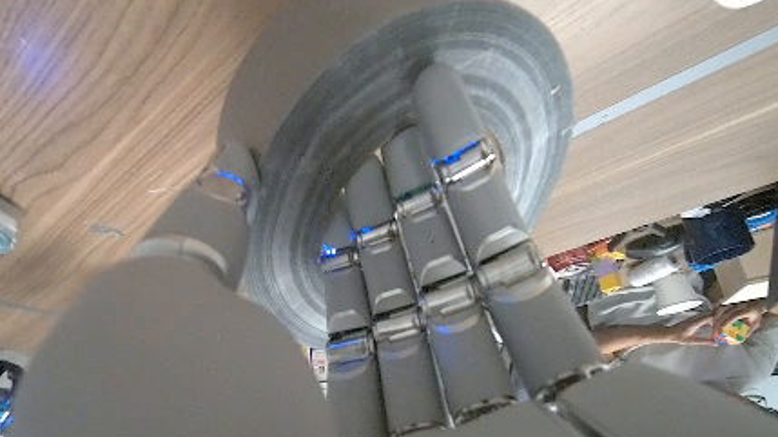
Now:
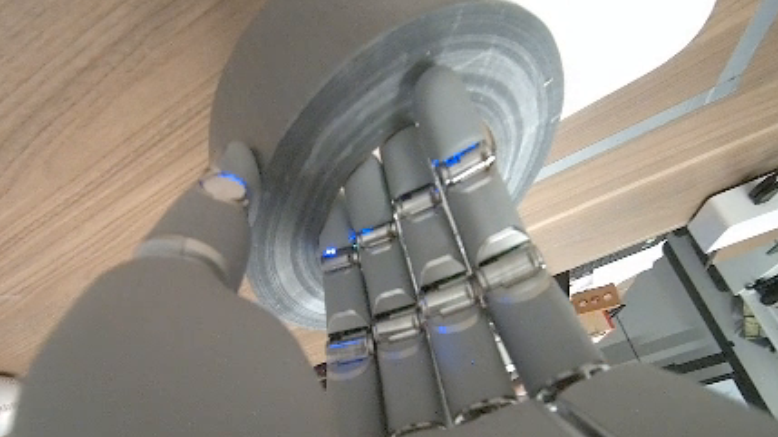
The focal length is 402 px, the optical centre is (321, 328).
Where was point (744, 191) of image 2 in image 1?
out of view
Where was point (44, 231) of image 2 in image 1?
[221, 101]
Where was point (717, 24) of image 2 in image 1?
out of view
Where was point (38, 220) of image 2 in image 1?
[218, 86]
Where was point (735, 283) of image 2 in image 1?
out of view
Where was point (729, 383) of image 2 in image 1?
out of view
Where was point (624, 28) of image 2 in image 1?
out of view
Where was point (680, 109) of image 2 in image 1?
out of view
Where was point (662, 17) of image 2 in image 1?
out of view
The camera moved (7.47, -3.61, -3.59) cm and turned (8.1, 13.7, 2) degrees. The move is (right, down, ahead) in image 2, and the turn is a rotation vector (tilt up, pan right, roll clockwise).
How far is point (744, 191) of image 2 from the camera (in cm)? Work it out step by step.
Same point in image 1: out of view, so can't triangulate
Depth by eye: about 49.2 cm
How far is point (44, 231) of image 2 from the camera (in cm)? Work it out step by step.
Same point in image 1: (221, 101)
Lens distortion: small, but non-square pixels can throw off triangulation
Depth by eye: about 32.3 cm
